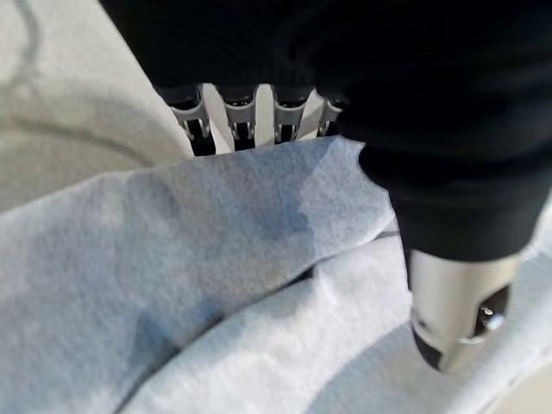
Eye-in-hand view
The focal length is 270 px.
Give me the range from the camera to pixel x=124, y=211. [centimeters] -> roughly 12.4 centimetres
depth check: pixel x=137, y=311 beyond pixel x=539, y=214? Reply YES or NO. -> YES
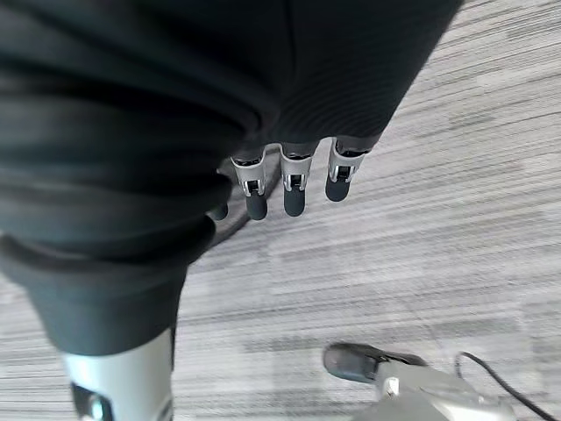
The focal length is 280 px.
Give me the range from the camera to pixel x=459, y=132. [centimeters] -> roughly 57.9 centimetres
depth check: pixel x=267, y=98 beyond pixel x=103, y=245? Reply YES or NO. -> YES
